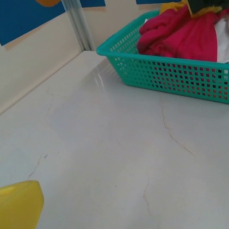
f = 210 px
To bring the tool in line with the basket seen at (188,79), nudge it right.
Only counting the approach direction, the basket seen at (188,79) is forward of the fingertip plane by 33 cm.
